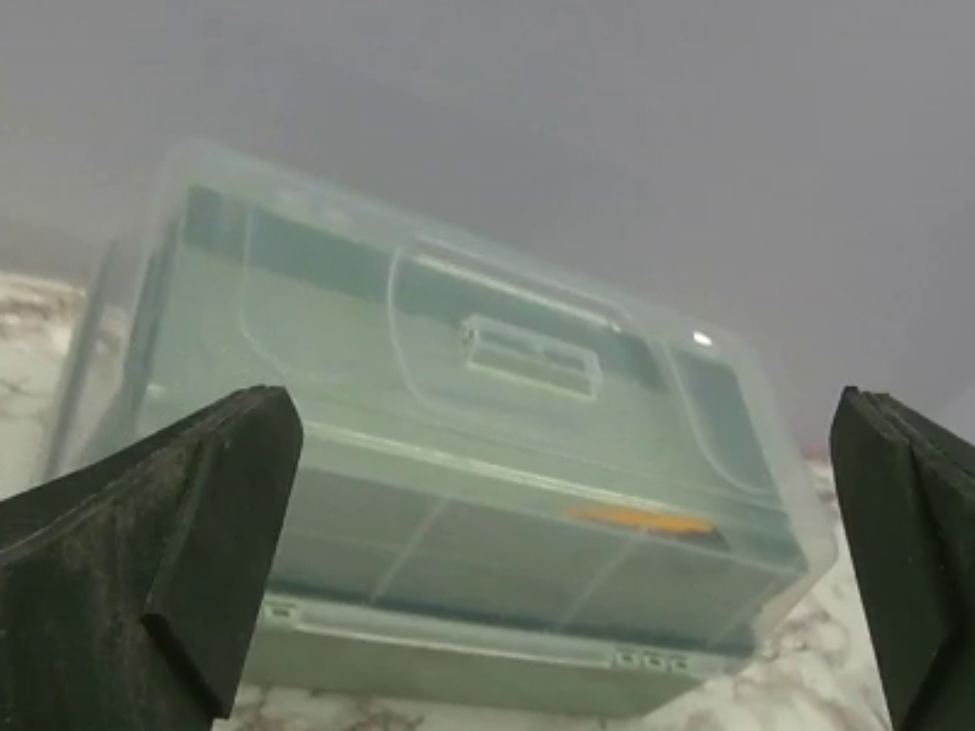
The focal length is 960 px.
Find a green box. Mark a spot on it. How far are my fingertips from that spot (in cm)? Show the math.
Where the fingertips would meet: at (561, 414), depth ~ 14.9 cm
Green box: at (558, 429), depth ~ 50.3 cm
Forward = object depth - fingertip depth = 50.3 - 14.9 = 35.4 cm
Right of the fingertips ~ -1.8 cm
Down from the fingertips ~ 5.2 cm
Total distance = sqrt(forward**2 + right**2 + down**2) = sqrt(35.4**2 + (-1.8)**2 + 5.2**2) = 35.8 cm
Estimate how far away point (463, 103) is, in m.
0.629
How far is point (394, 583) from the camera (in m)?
0.467
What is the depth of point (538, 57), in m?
0.618
